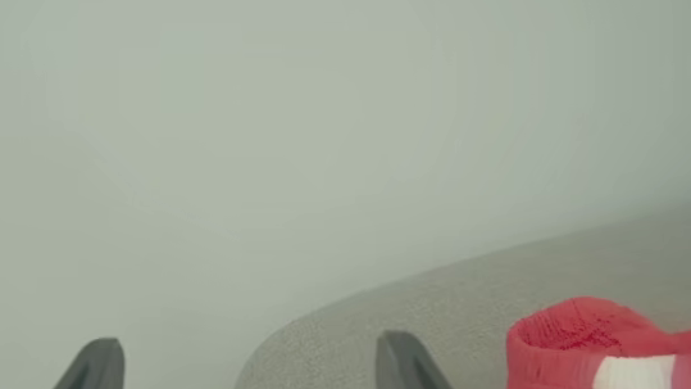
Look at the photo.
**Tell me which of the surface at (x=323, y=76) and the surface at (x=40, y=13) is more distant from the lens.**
surface at (x=323, y=76)

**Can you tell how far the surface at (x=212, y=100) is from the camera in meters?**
0.511

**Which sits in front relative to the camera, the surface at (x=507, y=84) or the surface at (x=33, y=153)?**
surface at (x=33, y=153)

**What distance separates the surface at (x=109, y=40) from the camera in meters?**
0.475

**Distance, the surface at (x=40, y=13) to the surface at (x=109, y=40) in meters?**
0.052

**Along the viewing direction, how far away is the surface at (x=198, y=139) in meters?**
0.519

